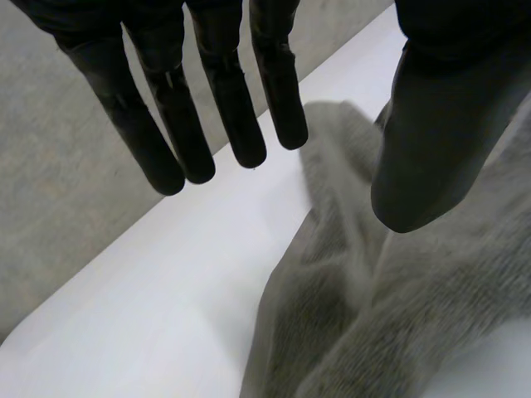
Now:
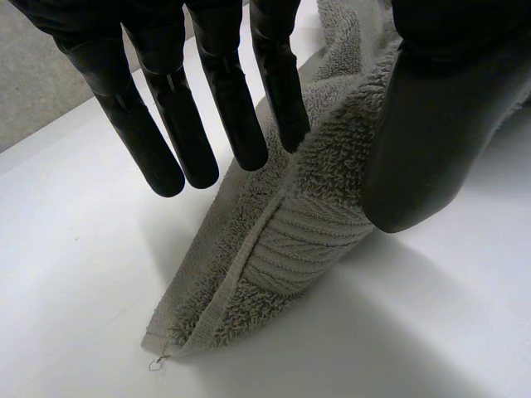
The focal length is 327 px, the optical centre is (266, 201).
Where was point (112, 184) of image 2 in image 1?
[151, 354]
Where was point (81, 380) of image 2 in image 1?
out of view
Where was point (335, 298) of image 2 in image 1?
out of view
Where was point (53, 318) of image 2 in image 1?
out of view
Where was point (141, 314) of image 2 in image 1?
out of view
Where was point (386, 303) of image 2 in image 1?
out of view
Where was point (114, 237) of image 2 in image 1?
out of view
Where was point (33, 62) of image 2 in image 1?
[74, 215]
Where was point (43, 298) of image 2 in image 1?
out of view
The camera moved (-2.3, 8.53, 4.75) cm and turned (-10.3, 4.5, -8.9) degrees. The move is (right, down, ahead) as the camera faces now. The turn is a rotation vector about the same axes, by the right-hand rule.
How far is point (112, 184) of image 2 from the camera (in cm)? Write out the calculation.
Match in image 1: (151, 354)
Lens distortion: small
With the camera's turn undone = (151, 354) rotated by (10.3, -4.5, 8.9) degrees = (112, 271)
Disparity in y = 271 - 184 = 87 px
Pixels from centre = 271 - 201 = 70 px
Depth = (focal length × move down - pixels from centre × move ahead) / disparity = (327 × 8.53 - 70 × 4.75) / 87 = (2789.31 - 332.5) / 87 = 2456.81 / 87 = 28.2 cm
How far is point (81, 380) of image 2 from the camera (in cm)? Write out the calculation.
Match in image 1: out of view, so can't triangulate
Depth ≈ 15.7 cm
